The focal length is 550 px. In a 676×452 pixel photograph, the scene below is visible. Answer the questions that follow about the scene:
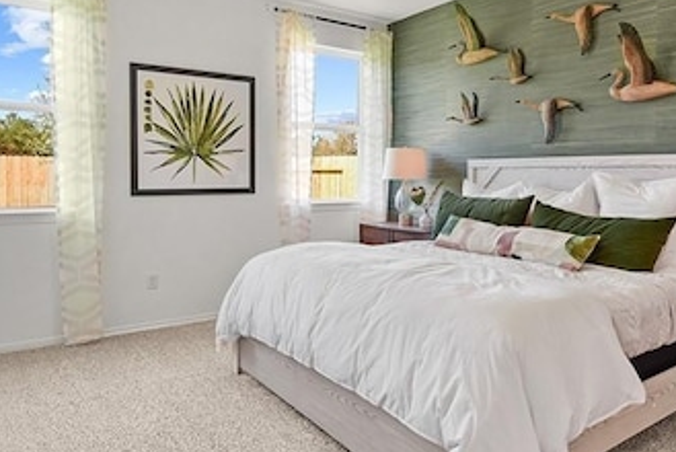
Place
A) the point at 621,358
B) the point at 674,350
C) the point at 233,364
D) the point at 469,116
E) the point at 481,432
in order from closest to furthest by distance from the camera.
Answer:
the point at 481,432 → the point at 621,358 → the point at 674,350 → the point at 233,364 → the point at 469,116

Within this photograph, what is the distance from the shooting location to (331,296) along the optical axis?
8.06 ft

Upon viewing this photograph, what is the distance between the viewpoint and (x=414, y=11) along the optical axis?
4.97 m

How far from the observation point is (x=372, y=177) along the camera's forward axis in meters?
5.36

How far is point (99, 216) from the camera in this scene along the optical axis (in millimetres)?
3983

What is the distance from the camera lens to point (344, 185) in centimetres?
532

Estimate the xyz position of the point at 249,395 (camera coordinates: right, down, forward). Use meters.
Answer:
(-0.46, 0.89, 3.06)

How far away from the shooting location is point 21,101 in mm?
3809

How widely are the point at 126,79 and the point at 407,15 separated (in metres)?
2.61

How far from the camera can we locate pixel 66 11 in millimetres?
3777

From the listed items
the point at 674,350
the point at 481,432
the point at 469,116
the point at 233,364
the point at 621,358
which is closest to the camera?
the point at 481,432

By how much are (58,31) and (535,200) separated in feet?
11.1

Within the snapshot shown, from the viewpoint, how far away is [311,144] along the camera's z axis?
16.1 feet

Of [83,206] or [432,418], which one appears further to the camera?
[83,206]

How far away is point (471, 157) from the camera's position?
458cm

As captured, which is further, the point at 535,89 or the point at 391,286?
the point at 535,89

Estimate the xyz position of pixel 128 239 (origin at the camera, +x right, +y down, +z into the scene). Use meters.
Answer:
(-1.54, 0.08, 4.23)

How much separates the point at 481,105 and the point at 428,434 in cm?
322

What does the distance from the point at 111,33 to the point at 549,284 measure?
347cm

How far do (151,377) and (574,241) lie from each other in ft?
8.17

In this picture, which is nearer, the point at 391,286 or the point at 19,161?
the point at 391,286

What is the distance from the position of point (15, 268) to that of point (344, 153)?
9.23ft

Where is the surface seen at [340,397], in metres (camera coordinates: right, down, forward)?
(0.02, 0.72, 2.40)
